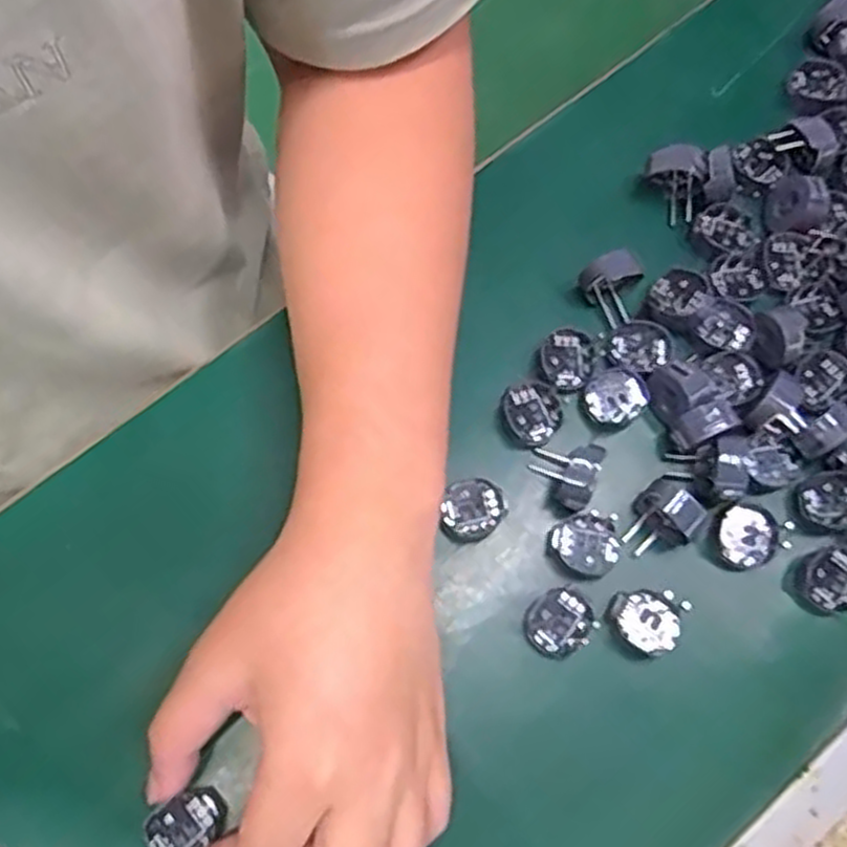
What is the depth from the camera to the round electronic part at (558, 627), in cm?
34.4
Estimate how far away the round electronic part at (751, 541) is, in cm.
35.4
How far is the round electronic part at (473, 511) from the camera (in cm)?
35.7
